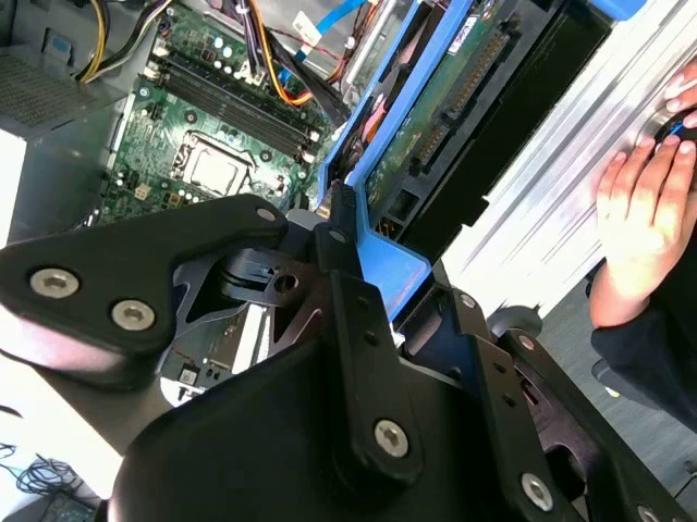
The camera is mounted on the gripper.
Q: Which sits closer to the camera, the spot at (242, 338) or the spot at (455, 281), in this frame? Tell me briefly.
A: the spot at (242, 338)
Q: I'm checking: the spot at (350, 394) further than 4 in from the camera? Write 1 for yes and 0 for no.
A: 0
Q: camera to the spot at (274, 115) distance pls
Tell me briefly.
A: I'd say 14.9 in.
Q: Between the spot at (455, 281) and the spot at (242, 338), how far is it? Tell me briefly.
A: Approximately 10.0 in.
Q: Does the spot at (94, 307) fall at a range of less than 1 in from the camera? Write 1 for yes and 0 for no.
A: 0
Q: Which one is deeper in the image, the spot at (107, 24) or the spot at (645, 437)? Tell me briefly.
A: The spot at (645, 437) is the more distant one.
